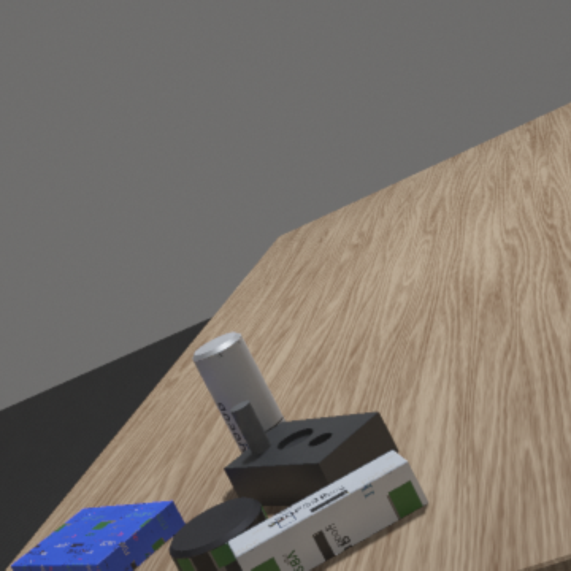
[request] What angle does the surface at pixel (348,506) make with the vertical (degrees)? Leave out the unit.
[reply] 1
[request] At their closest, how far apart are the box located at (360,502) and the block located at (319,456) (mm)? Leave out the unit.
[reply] 49
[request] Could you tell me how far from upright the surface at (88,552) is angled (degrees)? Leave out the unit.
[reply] 90
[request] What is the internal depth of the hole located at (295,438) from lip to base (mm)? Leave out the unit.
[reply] 6
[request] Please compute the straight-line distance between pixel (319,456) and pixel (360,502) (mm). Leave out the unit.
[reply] 99
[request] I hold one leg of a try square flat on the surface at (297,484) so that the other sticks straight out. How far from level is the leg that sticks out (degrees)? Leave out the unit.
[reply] 0
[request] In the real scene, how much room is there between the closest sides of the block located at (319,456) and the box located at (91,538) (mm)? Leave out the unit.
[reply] 63
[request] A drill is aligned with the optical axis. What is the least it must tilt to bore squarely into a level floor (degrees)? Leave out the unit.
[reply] 80
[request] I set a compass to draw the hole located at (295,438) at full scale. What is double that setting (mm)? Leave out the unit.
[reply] 36
